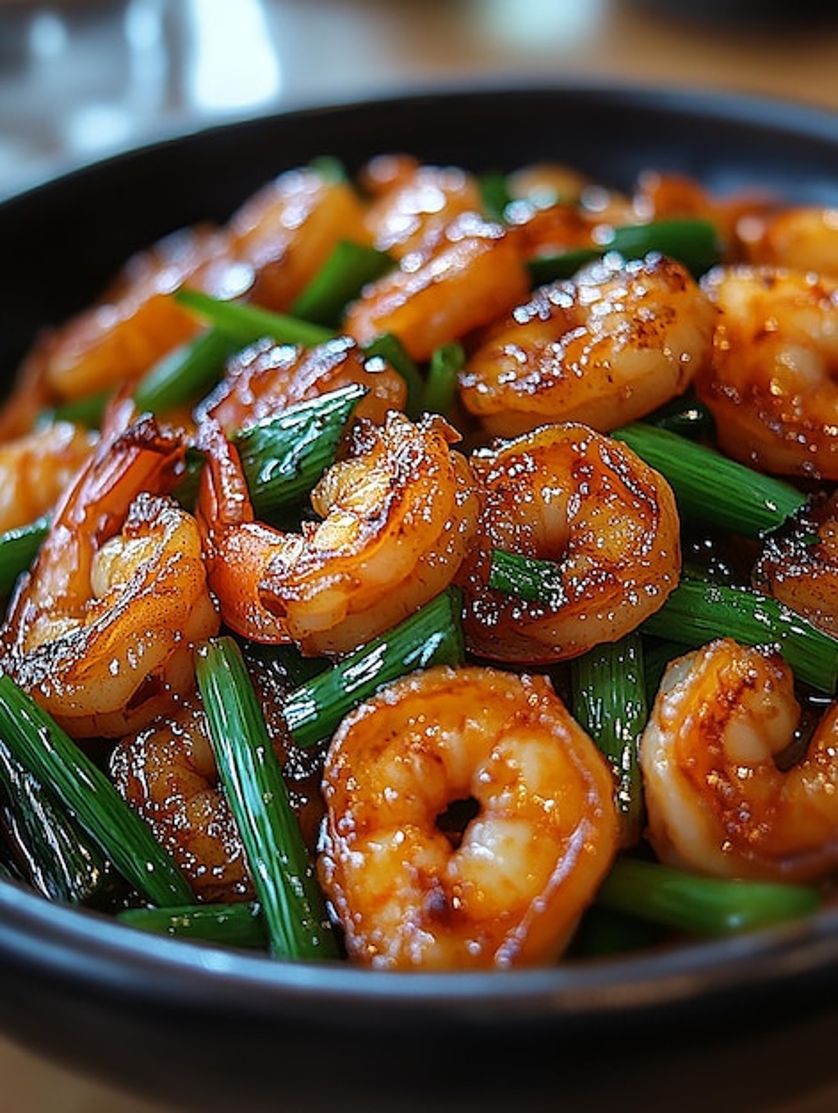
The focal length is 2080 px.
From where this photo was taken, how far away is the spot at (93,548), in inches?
around 13.8 inches
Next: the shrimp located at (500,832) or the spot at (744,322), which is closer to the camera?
the shrimp located at (500,832)
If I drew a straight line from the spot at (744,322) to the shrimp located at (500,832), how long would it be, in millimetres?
around 105 millimetres
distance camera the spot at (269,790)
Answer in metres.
around 0.314 metres
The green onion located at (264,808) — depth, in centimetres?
around 31.2 centimetres
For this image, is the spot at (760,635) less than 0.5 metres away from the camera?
yes
